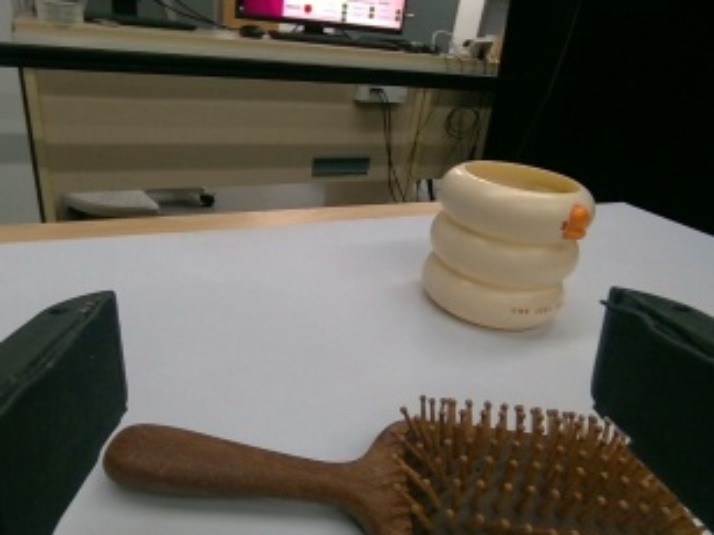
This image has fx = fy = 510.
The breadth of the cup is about 10cm.
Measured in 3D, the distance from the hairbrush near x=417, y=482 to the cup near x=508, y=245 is 19cm.
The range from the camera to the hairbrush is 19cm.
